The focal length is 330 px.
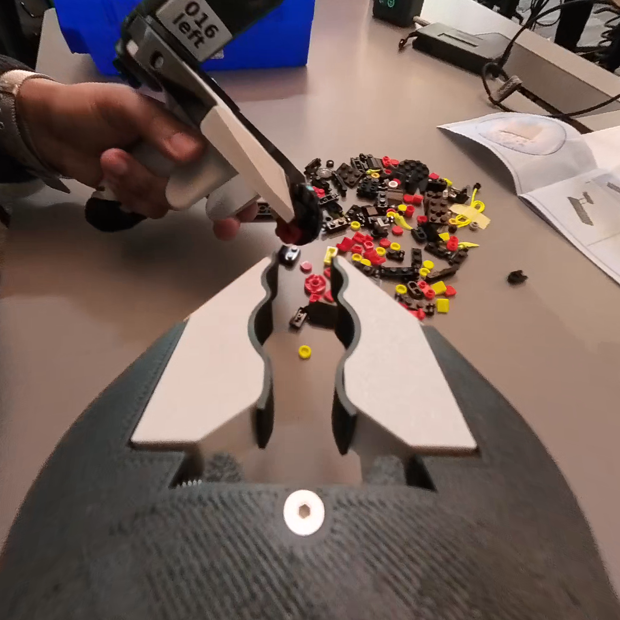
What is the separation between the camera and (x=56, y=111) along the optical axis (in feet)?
0.62

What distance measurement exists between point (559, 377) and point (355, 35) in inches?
21.98

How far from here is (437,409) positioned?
0.237 ft

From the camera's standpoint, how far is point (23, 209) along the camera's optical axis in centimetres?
26.6

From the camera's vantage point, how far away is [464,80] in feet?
1.40

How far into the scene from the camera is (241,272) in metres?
0.24

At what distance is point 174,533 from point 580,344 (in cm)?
27.1

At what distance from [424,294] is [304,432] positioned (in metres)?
0.13

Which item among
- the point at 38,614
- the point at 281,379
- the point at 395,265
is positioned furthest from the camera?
the point at 395,265

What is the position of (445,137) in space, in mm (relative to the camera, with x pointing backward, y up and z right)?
(-351, 194, 151)

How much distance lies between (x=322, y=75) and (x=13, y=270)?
411 millimetres

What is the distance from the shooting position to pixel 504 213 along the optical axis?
11.48 inches

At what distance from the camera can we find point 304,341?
21.8 centimetres

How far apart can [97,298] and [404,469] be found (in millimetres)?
234

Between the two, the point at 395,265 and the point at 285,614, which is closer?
the point at 285,614

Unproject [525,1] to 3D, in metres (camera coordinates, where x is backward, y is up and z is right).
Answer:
(-2.144, 2.169, 1.509)

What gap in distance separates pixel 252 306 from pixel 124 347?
5.97 inches

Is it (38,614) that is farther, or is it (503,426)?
(503,426)

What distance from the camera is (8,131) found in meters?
0.20

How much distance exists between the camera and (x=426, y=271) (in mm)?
248

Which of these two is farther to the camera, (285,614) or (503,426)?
(503,426)

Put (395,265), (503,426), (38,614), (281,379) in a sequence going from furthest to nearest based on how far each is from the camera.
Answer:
(395,265), (281,379), (503,426), (38,614)

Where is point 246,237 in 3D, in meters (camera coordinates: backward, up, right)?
(-0.262, 0.061, -0.052)
